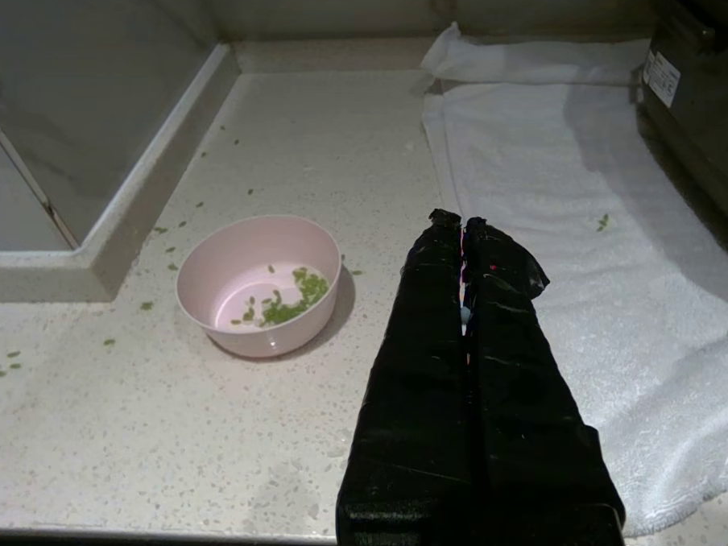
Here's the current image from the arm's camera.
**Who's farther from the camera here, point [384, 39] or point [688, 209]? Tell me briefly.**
That would be point [384, 39].

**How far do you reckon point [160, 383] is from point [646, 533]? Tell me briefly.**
Somewhere around 32.4 cm.

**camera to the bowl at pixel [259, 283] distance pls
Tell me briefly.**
Approximately 43.6 cm.

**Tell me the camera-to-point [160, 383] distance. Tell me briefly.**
Approximately 38.3 cm.

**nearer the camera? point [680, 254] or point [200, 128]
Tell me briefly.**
It looks like point [680, 254] is nearer.

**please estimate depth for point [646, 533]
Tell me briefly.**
About 27.5 cm from the camera.

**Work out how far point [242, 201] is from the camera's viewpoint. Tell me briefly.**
Somewhere near 52.3 cm.

